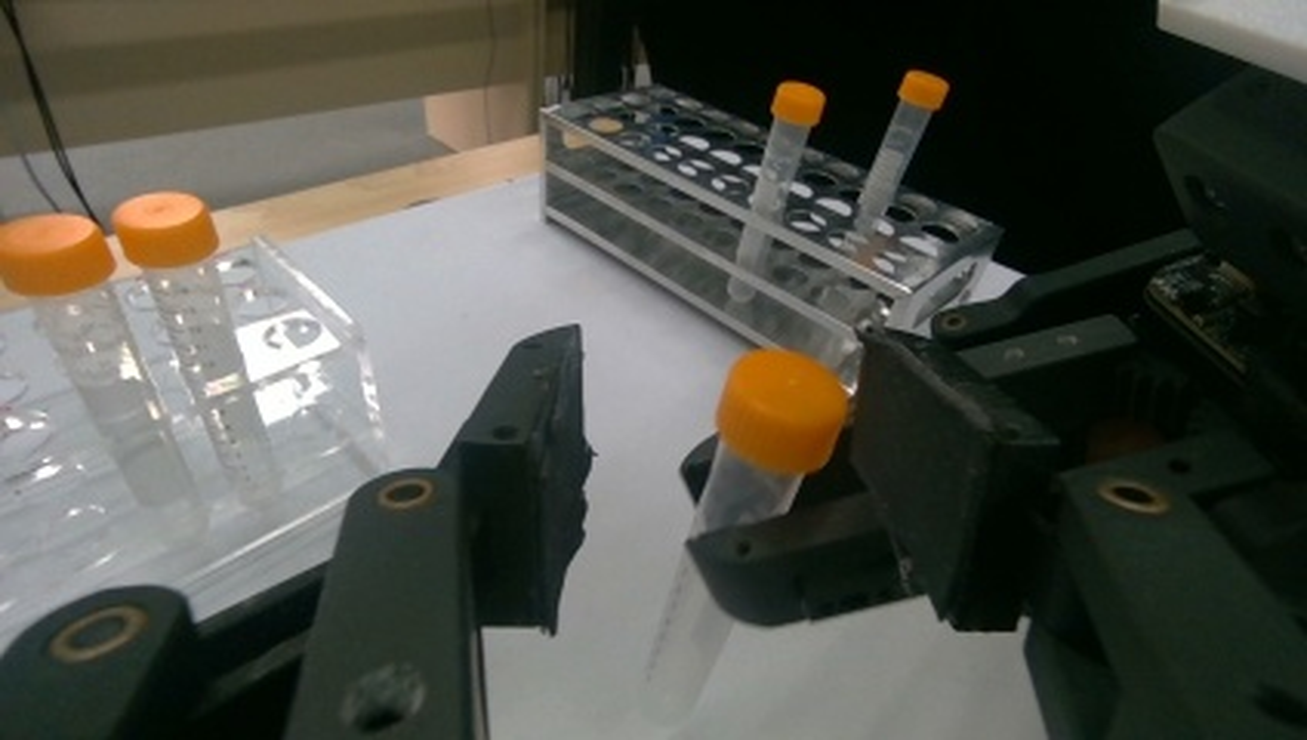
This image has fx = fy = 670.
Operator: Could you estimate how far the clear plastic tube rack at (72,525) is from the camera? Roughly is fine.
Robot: roughly 0.18 m
